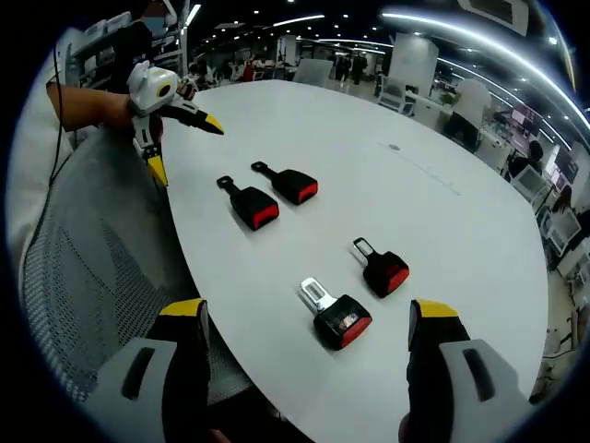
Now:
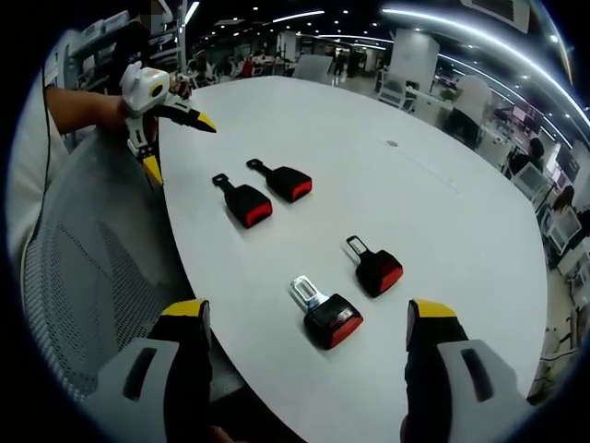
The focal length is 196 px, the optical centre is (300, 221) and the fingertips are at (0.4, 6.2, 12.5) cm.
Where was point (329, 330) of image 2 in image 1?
[340, 331]
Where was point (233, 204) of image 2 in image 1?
[239, 206]
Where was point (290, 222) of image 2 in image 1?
[297, 225]
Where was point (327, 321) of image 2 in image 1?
[337, 322]
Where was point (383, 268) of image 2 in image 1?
[390, 269]
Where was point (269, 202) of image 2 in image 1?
[276, 204]
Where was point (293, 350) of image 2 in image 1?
[303, 351]
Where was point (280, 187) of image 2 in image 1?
[286, 190]
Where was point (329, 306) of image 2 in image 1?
[338, 307]
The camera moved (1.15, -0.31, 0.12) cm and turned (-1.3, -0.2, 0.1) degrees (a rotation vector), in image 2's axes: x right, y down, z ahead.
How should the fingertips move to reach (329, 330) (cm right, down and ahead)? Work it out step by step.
Same point in image 1: (340, 331)
Lens distortion: too large to triangulate
Estimated depth ≈ 17.5 cm
Right of the camera ≈ 3.0 cm
Down from the camera ≈ 11.1 cm
Offset = (right, down, depth) - fingertips = (3.0, 11.1, 17.5) - (0.4, 6.2, 12.5) = (2.6, 4.9, 5.0) cm
Between the fingers? no
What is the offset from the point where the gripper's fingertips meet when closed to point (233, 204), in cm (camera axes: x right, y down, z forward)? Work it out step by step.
Same point in image 1: (239, 206)
Lens distortion: small
With the camera's turn undone = (239, 206) rotated by (1.3, 0.2, -0.1) degrees = (240, 202)
Shift in x = 240 - 233 = 7 px, too small to triangulate
Estimated depth ≈ 29.3 cm
Right of the camera ≈ -10.4 cm
Down from the camera ≈ -2.7 cm
Offset = (right, down, depth) - fingertips = (-10.4, -2.7, 29.3) - (0.4, 6.2, 12.5) = (-10.8, -8.9, 16.8) cm
Between the fingers? no
